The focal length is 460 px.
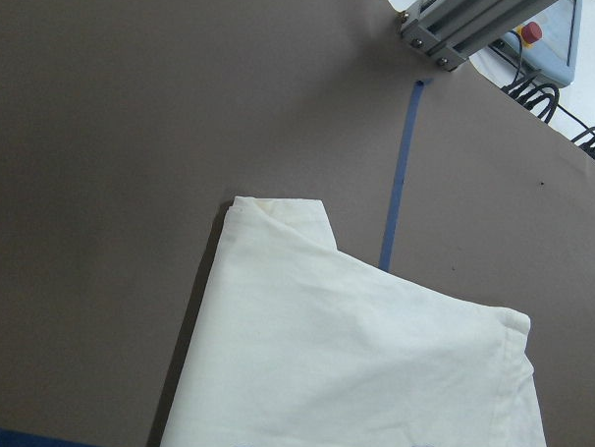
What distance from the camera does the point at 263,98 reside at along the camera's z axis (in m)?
0.332

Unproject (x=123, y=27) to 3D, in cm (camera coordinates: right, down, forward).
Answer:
(-11.1, -12.5, 29.1)

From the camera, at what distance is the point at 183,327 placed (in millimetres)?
270

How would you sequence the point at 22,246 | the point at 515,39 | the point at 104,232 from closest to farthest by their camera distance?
the point at 22,246
the point at 104,232
the point at 515,39

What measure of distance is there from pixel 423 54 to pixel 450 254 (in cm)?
19.0

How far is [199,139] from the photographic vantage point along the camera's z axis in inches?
11.86

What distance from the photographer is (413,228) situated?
1.245 feet

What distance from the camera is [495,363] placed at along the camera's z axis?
1.286 feet

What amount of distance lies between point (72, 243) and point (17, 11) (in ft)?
0.453

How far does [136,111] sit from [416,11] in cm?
26.2

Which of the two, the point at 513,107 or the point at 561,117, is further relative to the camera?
the point at 561,117

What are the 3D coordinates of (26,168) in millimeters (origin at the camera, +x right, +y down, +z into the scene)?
(-147, -30, 248)

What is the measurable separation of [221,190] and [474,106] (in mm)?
291

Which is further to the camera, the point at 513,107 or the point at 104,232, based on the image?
the point at 513,107

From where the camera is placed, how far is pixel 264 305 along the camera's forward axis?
0.974ft

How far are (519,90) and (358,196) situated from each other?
401 mm

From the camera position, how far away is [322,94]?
14.22 inches

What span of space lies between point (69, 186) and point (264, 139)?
0.131 metres

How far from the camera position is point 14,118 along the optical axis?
0.819 feet

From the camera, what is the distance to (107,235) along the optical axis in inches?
10.27

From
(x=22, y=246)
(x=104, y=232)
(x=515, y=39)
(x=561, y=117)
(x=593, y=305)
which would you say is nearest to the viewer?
(x=22, y=246)

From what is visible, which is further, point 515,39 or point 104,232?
point 515,39

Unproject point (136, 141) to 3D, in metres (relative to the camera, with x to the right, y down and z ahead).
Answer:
(-0.098, -0.050, 0.280)
